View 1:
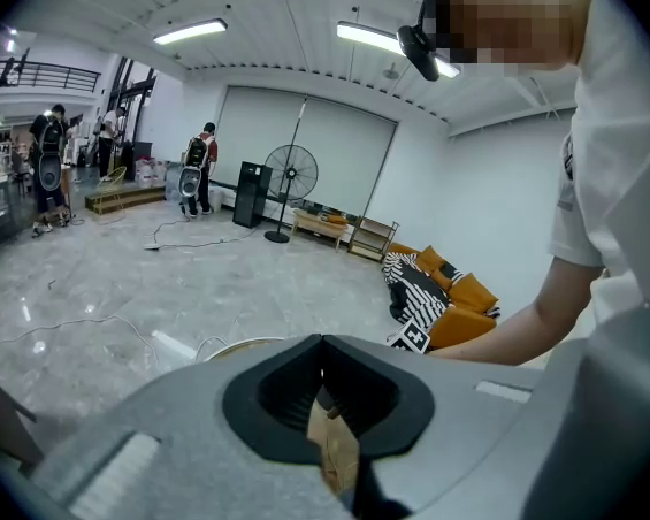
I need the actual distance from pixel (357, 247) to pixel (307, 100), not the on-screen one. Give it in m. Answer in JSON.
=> {"value_m": 3.02}
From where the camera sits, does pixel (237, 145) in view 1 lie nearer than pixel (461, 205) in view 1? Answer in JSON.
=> {"value": false}
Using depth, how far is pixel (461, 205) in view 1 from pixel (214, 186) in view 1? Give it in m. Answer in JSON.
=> {"value_m": 4.55}
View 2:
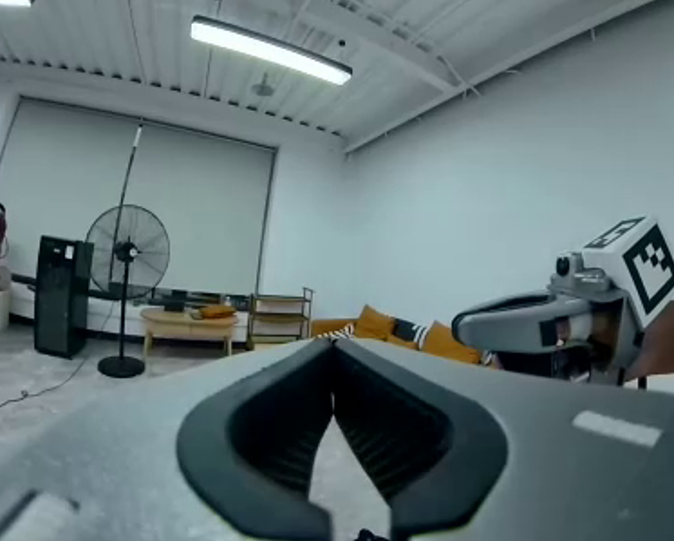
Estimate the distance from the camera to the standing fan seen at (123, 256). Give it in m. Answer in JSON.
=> {"value_m": 1.98}
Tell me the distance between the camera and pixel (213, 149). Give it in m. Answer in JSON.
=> {"value_m": 3.04}
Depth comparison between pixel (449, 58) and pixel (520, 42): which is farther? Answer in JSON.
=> {"value": "pixel (449, 58)"}
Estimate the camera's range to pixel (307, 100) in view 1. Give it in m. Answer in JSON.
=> {"value_m": 2.53}
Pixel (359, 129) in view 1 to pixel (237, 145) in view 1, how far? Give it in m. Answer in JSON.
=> {"value_m": 2.47}
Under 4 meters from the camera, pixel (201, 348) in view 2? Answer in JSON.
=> {"value": true}
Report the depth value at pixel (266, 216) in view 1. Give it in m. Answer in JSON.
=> {"value_m": 3.37}
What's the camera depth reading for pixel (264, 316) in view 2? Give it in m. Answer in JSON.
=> {"value_m": 3.28}
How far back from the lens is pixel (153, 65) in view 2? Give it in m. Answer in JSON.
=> {"value_m": 1.98}
